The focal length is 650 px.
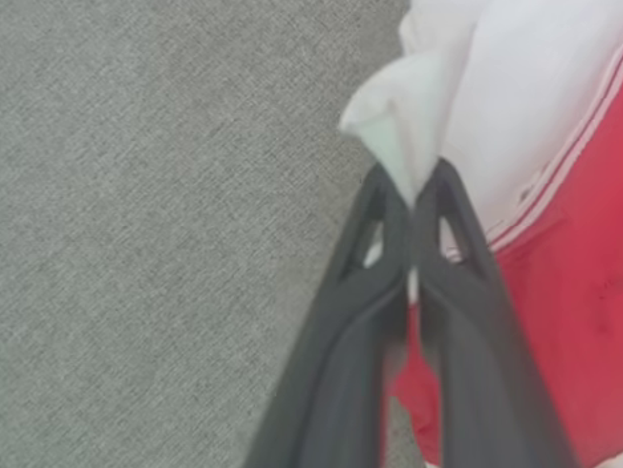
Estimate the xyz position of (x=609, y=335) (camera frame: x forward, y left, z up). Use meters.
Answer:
(0.218, -0.103, -0.036)

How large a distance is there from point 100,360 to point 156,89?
10.5 centimetres

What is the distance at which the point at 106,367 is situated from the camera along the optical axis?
0.268 meters

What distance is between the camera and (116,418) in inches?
10.44

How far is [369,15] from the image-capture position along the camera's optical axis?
0.813 feet

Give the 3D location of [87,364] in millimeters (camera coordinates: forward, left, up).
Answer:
(270, 81, -47)

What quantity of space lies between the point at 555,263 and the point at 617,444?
0.210 feet

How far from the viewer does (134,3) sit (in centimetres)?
28.1

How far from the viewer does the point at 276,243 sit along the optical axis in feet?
0.828

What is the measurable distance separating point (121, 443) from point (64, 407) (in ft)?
0.086

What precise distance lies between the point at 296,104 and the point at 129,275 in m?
0.090

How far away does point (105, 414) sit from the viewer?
0.874ft

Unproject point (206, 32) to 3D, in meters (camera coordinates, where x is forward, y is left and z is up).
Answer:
(0.269, 0.042, 0.082)

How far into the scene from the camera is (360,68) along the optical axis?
0.248 m

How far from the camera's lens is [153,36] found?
276 mm

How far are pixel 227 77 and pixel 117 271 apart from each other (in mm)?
85

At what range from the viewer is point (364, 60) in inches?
9.73

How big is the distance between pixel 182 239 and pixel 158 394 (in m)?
0.056
